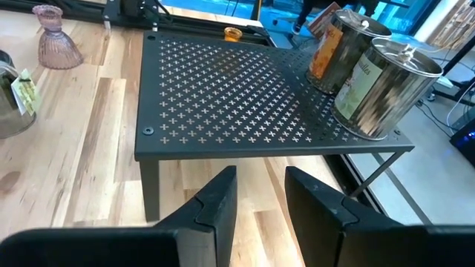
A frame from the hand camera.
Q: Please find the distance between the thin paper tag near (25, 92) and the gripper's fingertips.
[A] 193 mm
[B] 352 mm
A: [B]
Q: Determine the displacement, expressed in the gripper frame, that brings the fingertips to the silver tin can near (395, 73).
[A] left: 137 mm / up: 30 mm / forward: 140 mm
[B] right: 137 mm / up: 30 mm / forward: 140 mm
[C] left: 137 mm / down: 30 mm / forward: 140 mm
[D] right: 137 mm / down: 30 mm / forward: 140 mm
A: [B]
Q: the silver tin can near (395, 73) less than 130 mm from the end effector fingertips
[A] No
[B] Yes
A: [A]
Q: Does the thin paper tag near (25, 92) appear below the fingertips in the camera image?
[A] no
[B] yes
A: [A]
